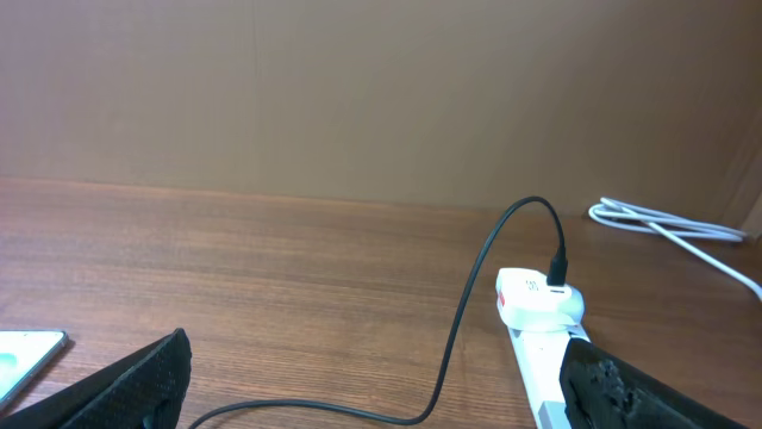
[request] What is the distance between the camera and the phone seen at [30, 347]?
(A) 48 cm
(B) 32 cm
[reply] B
[request] how far is the phone seen at [30, 347] off the gripper centerline, left or right?
(A) left 29 cm
(B) right 29 cm
[reply] A
